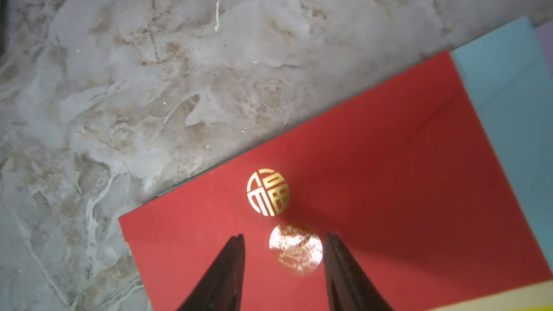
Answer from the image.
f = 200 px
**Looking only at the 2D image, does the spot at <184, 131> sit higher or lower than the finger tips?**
Higher.

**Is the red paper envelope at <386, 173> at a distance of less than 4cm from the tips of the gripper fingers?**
No.

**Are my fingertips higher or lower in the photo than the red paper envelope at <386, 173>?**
Lower.

